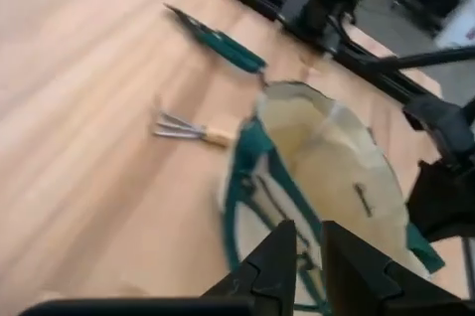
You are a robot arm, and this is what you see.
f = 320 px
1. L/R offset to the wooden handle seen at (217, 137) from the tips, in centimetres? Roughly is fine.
Approximately 9 centimetres left.
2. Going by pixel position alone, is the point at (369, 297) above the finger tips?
No.
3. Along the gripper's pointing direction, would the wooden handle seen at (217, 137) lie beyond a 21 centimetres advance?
yes
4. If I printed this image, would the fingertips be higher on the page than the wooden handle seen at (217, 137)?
No.
